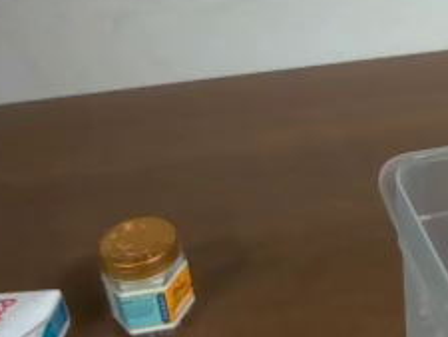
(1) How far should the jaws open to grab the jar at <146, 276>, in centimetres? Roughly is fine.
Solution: Around 4 centimetres.
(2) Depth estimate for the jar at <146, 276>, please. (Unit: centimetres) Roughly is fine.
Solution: Around 32 centimetres.
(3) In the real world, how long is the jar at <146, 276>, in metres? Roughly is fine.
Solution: Around 0.06 metres.
